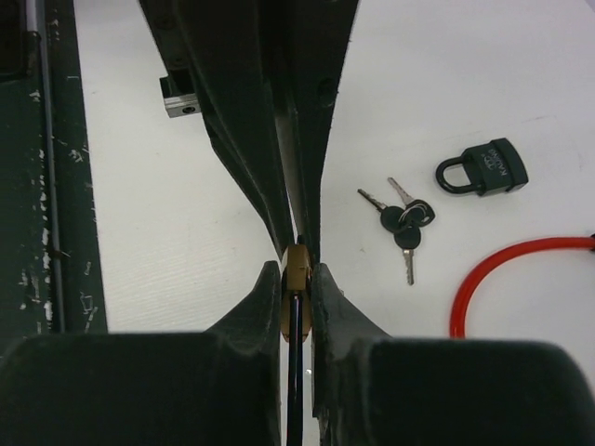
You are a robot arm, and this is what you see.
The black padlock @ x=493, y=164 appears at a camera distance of 37 cm.
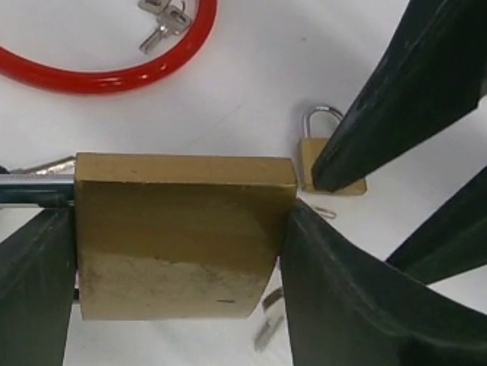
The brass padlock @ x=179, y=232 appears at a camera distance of 13 cm.
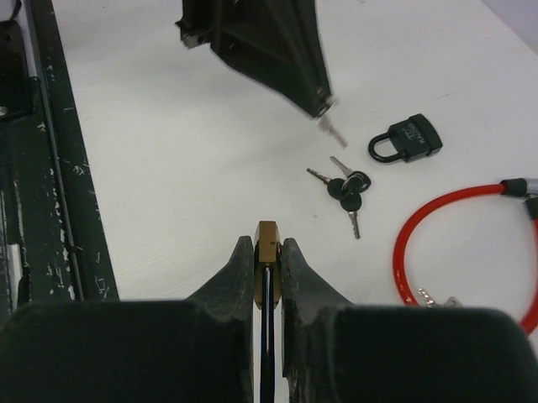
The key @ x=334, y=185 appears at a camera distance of 40 cm.
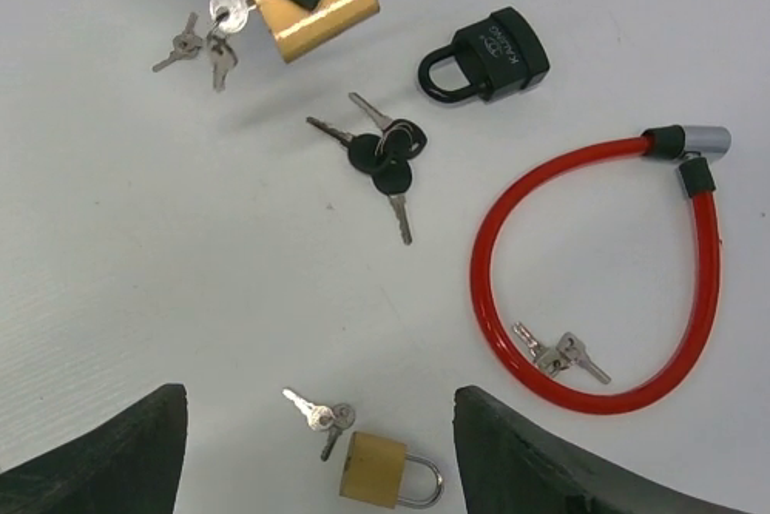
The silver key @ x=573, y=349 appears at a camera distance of 38 cm.
